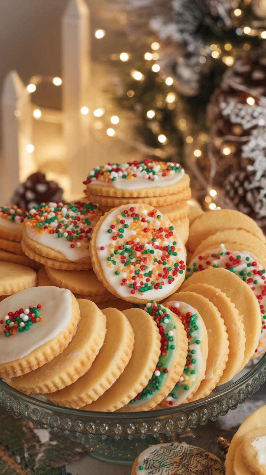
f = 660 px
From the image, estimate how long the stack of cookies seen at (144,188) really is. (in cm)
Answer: 7.5 centimeters
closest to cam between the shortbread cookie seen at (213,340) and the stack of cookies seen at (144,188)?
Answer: The shortbread cookie
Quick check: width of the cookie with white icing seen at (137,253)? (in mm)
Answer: 69 millimeters
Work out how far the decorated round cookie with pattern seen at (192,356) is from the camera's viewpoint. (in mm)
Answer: 394 millimeters
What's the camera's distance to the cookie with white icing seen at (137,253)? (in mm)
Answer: 446 millimeters
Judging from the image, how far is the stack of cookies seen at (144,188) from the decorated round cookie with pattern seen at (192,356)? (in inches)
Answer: 5.3 inches
